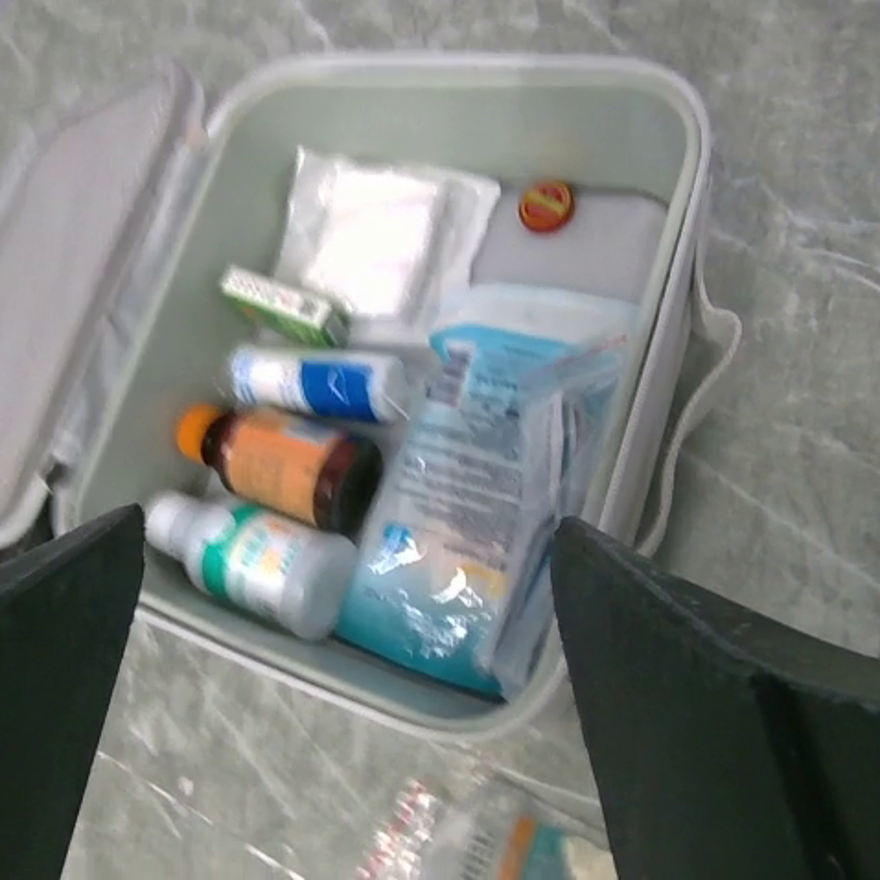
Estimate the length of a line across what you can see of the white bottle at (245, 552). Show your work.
Actual size ≈ 4.2 cm
Edge pixels: (229, 600), (261, 508)
Size in the image = √((261 − 229)² + (600 − 508)²) = 97 px
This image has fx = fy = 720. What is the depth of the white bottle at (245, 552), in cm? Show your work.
Depth = focal length × actual size / size in the image = 720 × 4.2 / 97 = 31.2 cm
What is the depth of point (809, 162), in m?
0.313
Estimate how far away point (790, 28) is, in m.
0.333
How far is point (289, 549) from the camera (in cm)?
30.3
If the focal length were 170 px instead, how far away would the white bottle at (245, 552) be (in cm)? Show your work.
Depth = focal length × actual size / size in the image = 170 × 4.2 / 97 = 7.4 cm
